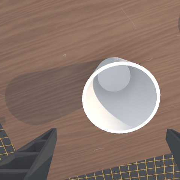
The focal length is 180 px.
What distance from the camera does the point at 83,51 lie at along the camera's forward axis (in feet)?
0.76

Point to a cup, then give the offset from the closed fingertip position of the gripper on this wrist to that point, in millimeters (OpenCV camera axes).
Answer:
(120, 96), offset (25, -21, 111)

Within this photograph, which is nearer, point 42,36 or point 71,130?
point 42,36

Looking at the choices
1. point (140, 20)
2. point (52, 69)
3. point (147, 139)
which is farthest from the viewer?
point (147, 139)

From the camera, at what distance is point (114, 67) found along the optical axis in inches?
9.13

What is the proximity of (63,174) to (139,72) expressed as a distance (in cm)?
22.2

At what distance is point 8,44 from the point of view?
0.23m

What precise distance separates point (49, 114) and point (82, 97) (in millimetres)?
119

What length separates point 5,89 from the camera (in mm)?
254

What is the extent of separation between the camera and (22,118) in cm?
26.9

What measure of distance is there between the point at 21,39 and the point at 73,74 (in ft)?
0.26

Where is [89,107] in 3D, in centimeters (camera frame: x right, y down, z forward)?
(0.0, 1.7, 17.5)

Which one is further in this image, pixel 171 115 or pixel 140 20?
pixel 171 115

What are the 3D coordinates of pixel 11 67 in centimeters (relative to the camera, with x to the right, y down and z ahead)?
(-10.5, -3.0, 24.3)

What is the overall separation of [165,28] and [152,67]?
5.0 cm

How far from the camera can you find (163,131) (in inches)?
10.46

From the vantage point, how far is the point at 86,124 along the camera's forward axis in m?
0.27

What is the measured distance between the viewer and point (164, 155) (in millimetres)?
281
